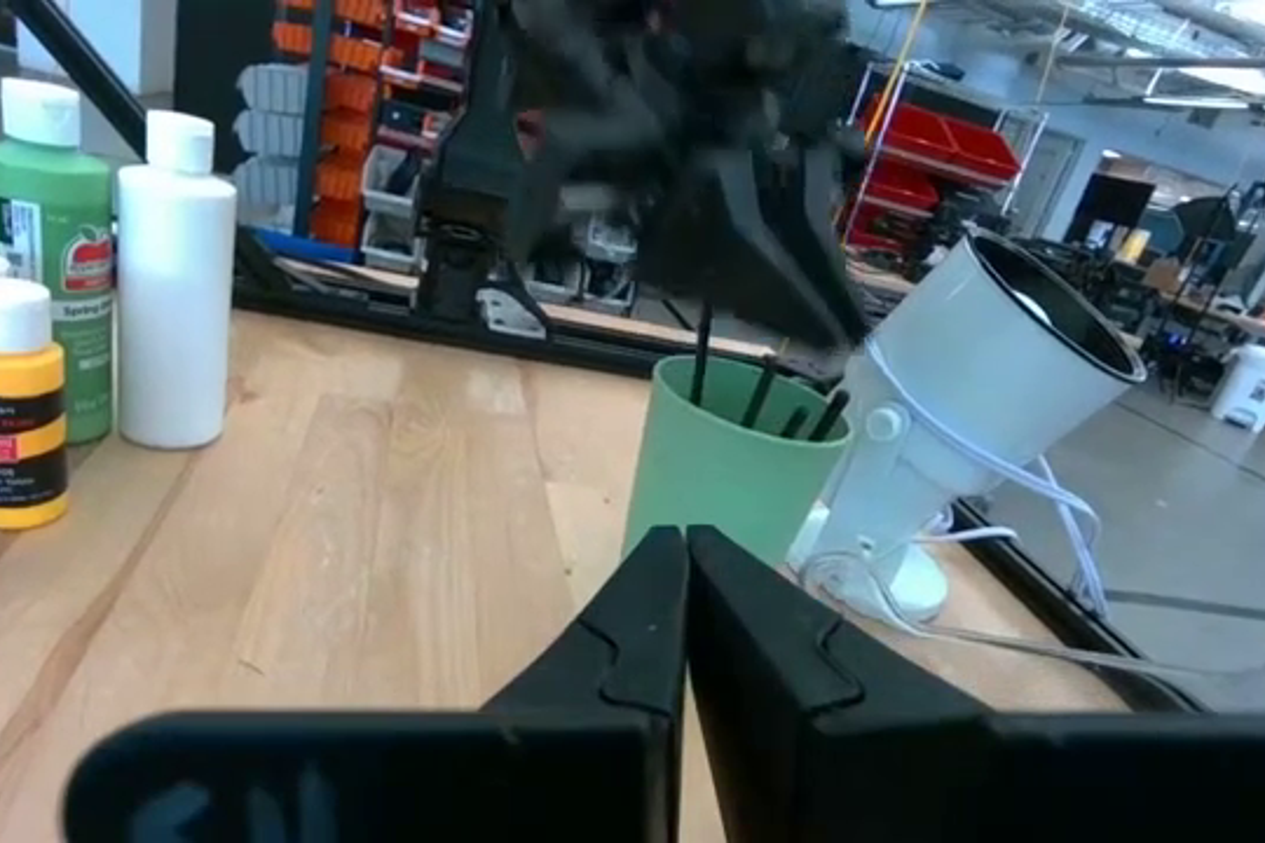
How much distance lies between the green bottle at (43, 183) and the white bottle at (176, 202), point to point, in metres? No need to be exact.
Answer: The distance is about 0.05 metres.
